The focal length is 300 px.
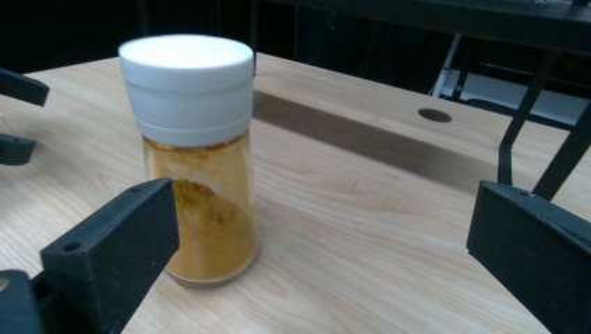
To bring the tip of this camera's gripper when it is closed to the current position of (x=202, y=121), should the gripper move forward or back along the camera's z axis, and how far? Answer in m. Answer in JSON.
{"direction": "back", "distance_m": 0.029}

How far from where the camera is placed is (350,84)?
13.50 inches

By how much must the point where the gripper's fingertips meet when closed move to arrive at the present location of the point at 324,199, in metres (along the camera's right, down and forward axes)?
(0.008, 0.012, 0.062)

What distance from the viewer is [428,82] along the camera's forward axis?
1.251 m

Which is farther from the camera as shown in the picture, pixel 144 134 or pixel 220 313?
pixel 220 313

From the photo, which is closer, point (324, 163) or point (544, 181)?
point (544, 181)

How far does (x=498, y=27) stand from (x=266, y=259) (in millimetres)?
132

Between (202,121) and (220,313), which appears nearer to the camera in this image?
(202,121)

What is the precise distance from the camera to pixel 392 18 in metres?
0.130

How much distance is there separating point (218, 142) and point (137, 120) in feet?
0.080

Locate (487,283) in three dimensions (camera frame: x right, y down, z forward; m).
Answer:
(0.086, 0.053, 0.135)

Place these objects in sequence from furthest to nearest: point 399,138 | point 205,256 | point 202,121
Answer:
1. point 399,138
2. point 205,256
3. point 202,121

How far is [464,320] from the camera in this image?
0.120 metres

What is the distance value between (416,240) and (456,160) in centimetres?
9.9

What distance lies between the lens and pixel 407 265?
0.459 ft

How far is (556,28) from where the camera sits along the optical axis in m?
0.105

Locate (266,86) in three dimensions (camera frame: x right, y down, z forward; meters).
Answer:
(-0.029, -0.084, 0.317)

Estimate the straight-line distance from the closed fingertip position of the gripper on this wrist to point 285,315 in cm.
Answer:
5.2

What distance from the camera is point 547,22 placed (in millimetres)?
105

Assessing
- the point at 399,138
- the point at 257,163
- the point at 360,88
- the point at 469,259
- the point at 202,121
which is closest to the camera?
the point at 202,121

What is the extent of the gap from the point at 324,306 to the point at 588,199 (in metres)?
0.198

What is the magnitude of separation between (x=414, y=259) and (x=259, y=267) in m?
0.073

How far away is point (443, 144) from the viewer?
0.799 feet

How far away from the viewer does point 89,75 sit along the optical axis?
306 mm

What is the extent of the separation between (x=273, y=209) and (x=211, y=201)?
6.8cm

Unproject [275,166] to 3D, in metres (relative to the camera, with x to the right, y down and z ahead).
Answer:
(-0.013, 0.000, 0.198)

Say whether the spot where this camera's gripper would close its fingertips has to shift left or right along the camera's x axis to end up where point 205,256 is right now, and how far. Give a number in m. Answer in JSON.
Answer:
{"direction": "left", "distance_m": 0.042}
